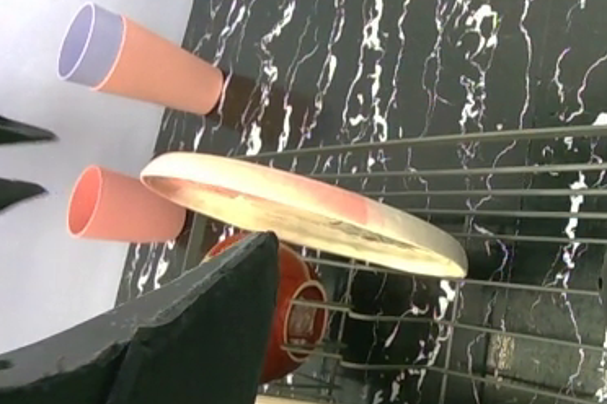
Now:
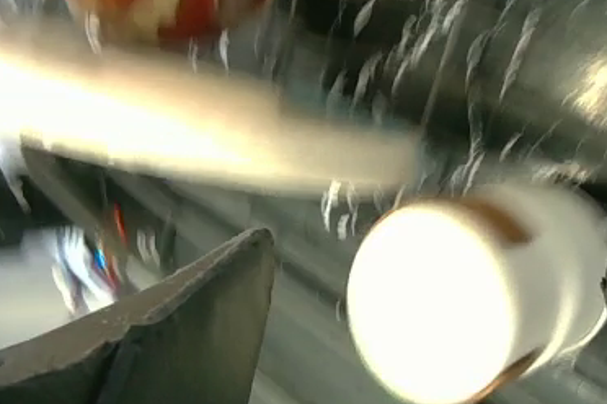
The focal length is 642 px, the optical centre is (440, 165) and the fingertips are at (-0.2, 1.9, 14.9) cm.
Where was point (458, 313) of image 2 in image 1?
out of view
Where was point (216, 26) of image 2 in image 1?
[285, 361]
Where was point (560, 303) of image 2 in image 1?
out of view
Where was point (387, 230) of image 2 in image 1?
out of view
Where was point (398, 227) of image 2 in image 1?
out of view
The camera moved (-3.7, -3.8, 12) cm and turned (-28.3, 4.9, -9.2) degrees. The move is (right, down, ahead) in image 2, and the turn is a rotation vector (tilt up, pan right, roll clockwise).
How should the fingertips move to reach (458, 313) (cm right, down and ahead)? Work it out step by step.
Same point in image 1: out of view, so can't triangulate
Depth: about 20.2 cm
Right of the camera = (x - centre x) * depth / focal length = (458 - 440) * 20.2 / 642 = 0.6 cm
Down from the camera = (y - centre y) * depth / focal length = (313 - 165) * 20.2 / 642 = 4.7 cm
Offset = (right, down, depth) - fingertips = (0.6, 4.7, 20.2) - (-0.2, 1.9, 14.9) = (0.8, 2.8, 5.3) cm
Between the fingers? no
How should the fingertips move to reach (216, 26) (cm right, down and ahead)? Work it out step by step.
Same point in image 1: (285, 361)
Lens distortion: small, but the shift is too small to rely on once the turn is undone
Depth: about 31.8 cm
Right of the camera = (x - centre x) * depth / focal length = (216 - 440) * 31.8 / 642 = -11.1 cm
Down from the camera = (y - centre y) * depth / focal length = (26 - 165) * 31.8 / 642 = -6.9 cm
Offset = (right, down, depth) - fingertips = (-11.1, -6.9, 31.8) - (-0.2, 1.9, 14.9) = (-10.9, -8.8, 16.9) cm
Between the fingers? no
